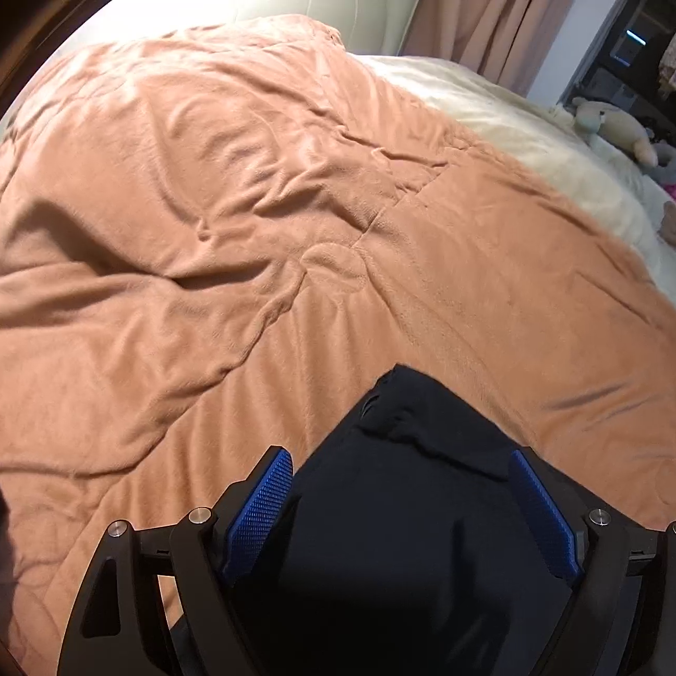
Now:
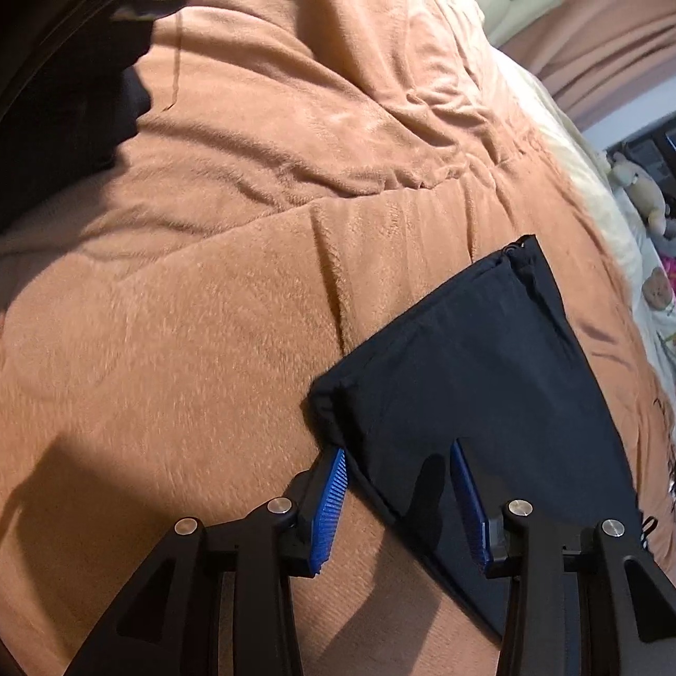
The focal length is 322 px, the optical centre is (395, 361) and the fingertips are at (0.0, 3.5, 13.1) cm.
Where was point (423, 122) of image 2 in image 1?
[214, 266]
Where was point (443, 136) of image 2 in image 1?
[249, 264]
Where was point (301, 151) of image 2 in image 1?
[84, 436]
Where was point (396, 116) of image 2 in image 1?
[182, 282]
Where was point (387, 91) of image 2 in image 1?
[167, 252]
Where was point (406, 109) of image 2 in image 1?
[191, 262]
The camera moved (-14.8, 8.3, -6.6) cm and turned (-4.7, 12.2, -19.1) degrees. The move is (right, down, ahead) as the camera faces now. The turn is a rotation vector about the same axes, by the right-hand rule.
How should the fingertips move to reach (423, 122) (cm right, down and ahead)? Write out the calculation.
Match in image 1: (214, 266)
Lens distortion: too large to triangulate
Depth ≈ 21.8 cm
Right of the camera ≈ 2.4 cm
Down from the camera ≈ -20.4 cm
From the fingertips = (right, down, depth) - fingertips = (2.4, -20.4, 21.8) - (0.0, 3.5, 13.1) = (2.4, -23.9, 8.7) cm
Would closing now pinch that exact spot? no
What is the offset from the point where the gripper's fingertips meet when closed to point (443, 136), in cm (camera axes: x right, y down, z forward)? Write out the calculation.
Match in image 1: (249, 264)
Lens distortion: too large to triangulate
Depth ≈ 23.3 cm
Right of the camera ≈ 4.3 cm
Down from the camera ≈ -20.1 cm
From the fingertips = (right, down, depth) - fingertips = (4.3, -20.1, 23.3) - (0.0, 3.5, 13.1) = (4.3, -23.6, 10.2) cm
Would closing now pinch that exact spot? no
